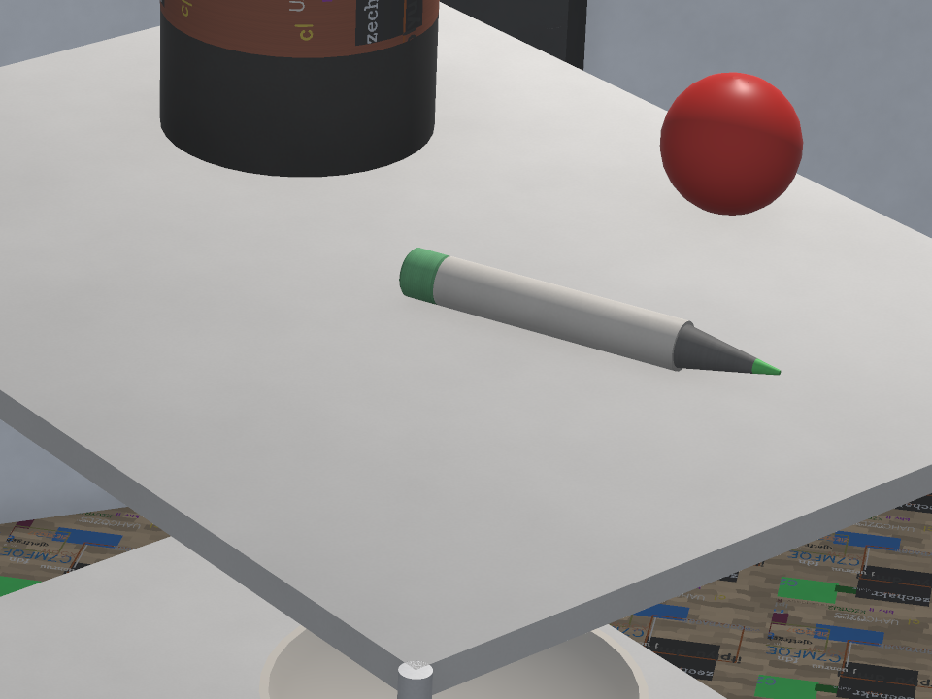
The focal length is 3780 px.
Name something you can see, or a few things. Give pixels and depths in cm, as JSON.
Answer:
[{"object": "marker", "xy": [570, 315], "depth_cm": 106.9}]

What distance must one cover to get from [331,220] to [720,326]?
0.131 m

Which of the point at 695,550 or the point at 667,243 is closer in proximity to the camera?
the point at 695,550

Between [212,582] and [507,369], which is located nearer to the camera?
[507,369]

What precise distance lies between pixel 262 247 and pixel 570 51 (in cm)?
266.3

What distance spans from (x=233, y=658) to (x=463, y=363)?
269 millimetres

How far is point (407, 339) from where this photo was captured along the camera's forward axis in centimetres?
107.6

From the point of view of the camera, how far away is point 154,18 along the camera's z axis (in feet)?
12.140

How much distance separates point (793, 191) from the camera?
117.8cm

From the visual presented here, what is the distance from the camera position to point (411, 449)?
3.335 feet

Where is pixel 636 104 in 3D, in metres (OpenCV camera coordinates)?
(0.056, -0.080, 1.236)

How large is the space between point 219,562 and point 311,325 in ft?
0.413

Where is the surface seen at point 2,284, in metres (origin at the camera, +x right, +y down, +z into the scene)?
(-0.134, -0.019, 1.098)

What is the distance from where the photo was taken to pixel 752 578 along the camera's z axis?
12.629 ft

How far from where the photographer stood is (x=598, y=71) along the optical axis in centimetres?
389.6

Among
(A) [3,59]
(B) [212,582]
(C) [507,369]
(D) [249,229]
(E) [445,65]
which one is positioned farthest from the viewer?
(A) [3,59]

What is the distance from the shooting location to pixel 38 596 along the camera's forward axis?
52.45 inches

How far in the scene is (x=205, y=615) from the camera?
132.4 centimetres
